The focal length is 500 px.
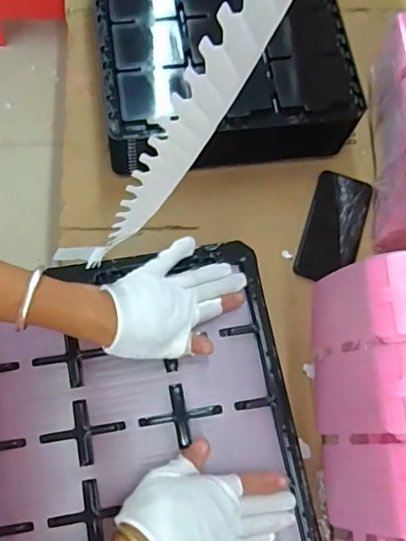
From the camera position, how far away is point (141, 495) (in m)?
0.444

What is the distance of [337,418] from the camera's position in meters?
0.474

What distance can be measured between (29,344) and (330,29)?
590mm

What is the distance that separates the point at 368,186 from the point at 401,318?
35.8 cm

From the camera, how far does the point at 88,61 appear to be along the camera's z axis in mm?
796

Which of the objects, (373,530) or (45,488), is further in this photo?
(45,488)

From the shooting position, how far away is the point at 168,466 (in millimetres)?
478

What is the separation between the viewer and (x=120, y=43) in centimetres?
70.8

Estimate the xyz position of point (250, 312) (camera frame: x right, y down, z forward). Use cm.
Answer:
(5.1, 4.9, 57.3)

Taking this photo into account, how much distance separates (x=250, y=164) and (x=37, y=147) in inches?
40.82

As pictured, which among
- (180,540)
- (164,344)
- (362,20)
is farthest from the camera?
(362,20)

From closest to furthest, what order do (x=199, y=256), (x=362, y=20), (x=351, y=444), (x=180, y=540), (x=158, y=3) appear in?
(x=180, y=540) < (x=351, y=444) < (x=199, y=256) < (x=158, y=3) < (x=362, y=20)

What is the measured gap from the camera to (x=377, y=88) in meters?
0.760

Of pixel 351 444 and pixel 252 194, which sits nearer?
pixel 351 444

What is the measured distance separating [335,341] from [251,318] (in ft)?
0.360

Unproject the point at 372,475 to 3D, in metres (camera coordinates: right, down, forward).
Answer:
(0.142, 0.175, 0.437)

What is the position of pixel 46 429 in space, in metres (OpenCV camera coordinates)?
(-0.166, 0.168, 0.508)

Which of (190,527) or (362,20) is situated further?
(362,20)

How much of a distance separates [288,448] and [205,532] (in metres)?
0.140

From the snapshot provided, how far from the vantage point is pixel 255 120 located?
2.267 feet

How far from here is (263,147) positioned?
734 mm

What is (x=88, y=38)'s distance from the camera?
2.661ft

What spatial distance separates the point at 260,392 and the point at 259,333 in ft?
0.208
